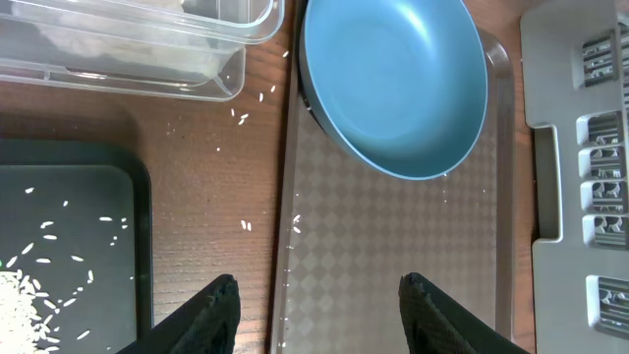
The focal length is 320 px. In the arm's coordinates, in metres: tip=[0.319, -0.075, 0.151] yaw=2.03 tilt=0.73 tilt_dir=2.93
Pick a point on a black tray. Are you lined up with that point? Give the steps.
Black tray: pixel (88, 173)
Going straight down, the gripper lands at: (210, 239)
Offset right in the picture ~ -0.077 m
Offset up in the picture ~ 0.043 m
Picture right, in the arm's axes = (cos(yaw), sin(yaw)) = (cos(2.03), sin(2.03)) = (-0.443, 0.896)
Picture up, in the arm's axes = (-sin(yaw), cos(yaw)) = (-0.896, -0.443)
Move = offset right * picture right + offset up * picture up = -0.077 * (-0.443, 0.896) + 0.043 * (-0.896, -0.443) = (-0.004, -0.088) m
Goal = tip + move = (0.319, -0.075) + (-0.004, -0.088) = (0.315, -0.163) m
Length of the move = sqrt((-0.004)**2 + (-0.088)**2) = 0.088 m
Lined up (within 0.02 m)? 0.088 >= 0.02, so no
